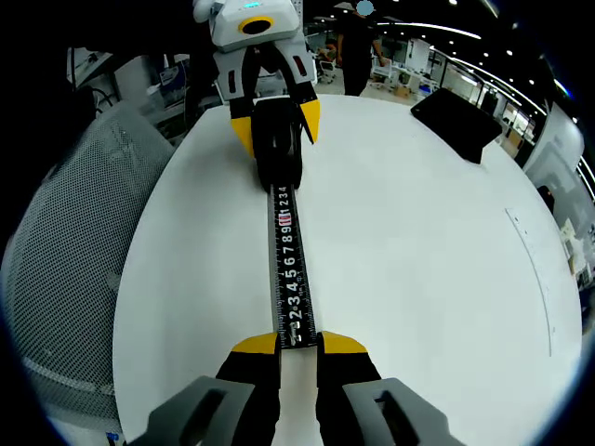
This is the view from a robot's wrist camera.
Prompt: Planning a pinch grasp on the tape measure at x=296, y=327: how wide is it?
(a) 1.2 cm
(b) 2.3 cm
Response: (b) 2.3 cm

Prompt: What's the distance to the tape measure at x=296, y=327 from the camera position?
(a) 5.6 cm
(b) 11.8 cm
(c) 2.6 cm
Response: (b) 11.8 cm

